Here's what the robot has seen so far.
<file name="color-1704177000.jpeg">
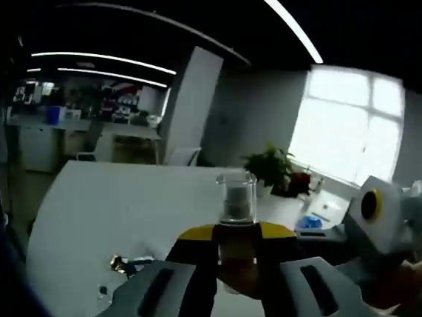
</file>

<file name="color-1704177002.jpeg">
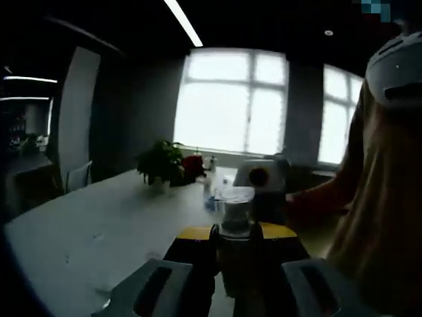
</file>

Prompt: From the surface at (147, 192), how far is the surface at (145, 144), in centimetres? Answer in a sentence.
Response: The straight-line distance between the surface at (147, 192) and the surface at (145, 144) is 174.0 cm.

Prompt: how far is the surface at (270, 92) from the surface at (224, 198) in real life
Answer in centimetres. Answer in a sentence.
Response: The 3D distance between the surface at (224, 198) and the surface at (270, 92) comes to 239.7 cm.

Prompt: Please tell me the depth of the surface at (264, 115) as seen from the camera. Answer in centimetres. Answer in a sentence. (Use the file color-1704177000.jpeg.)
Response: The camera sees the surface at (264, 115) at a depth of 262.7 cm.

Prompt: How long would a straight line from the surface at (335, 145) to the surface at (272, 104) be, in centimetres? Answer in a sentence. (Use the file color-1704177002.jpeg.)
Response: The 3D distance between the surface at (335, 145) and the surface at (272, 104) comes to 124.1 cm.

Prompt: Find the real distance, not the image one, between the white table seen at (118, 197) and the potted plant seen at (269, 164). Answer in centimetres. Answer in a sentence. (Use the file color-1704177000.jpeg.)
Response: The Euclidean distance from the white table seen at (118, 197) to the potted plant seen at (269, 164) measures 92.7 cm.

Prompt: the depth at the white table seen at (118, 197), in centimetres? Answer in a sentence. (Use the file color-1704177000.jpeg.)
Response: Along the camera's viewing axis, the white table seen at (118, 197) is 64.4 cm out.

